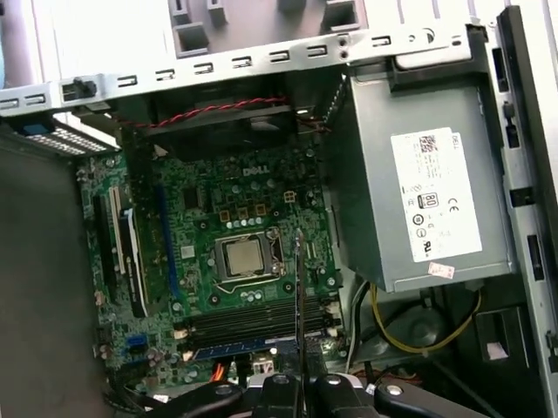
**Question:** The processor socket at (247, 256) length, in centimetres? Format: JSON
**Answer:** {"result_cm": 6.6}

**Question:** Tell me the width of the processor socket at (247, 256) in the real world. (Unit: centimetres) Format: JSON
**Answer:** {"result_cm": 4.5}

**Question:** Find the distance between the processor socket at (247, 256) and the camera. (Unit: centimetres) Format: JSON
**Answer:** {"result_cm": 34.2}

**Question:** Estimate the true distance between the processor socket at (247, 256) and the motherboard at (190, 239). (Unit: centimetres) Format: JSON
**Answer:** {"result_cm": 6.0}

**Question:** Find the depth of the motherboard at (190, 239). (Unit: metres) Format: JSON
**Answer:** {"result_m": 0.349}

